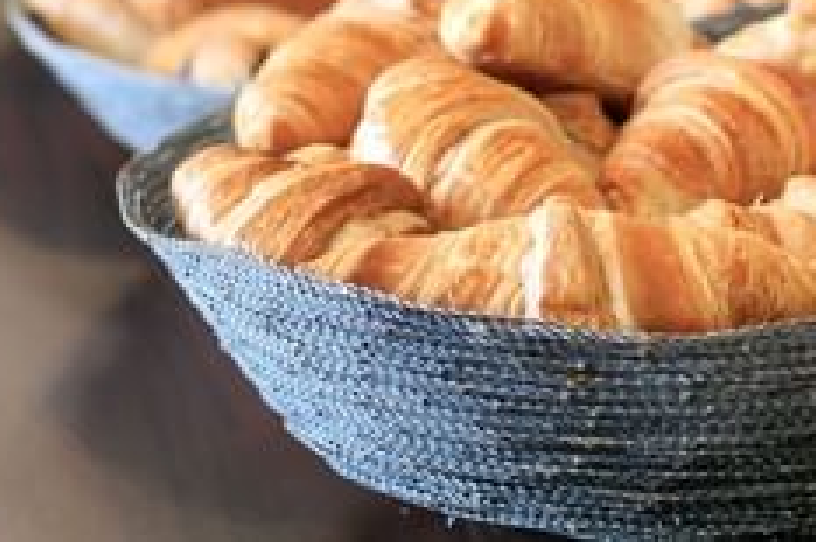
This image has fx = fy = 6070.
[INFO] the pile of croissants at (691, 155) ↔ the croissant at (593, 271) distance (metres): 0.10
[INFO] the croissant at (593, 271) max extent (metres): 0.13
